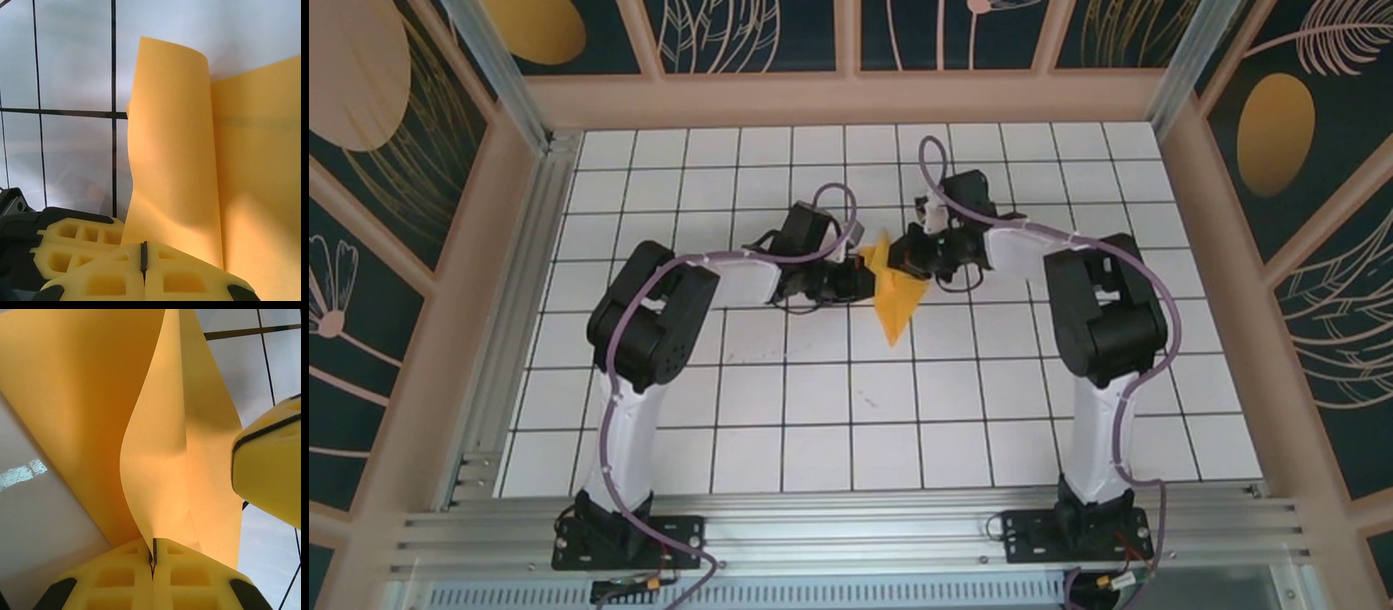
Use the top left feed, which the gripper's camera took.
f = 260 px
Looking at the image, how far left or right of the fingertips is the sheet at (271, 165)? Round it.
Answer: 5 cm to the right.
